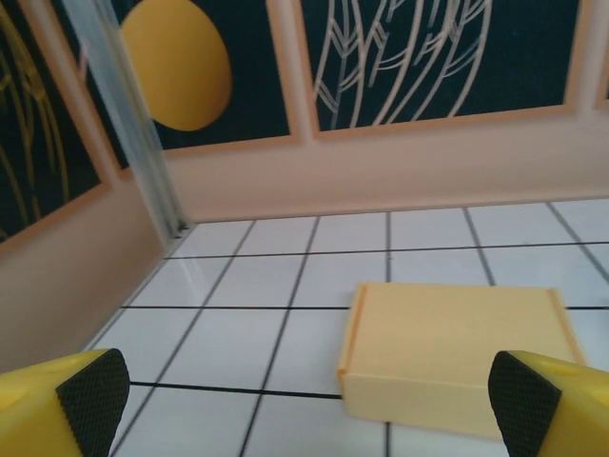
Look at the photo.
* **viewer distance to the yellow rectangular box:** 10.1 inches.
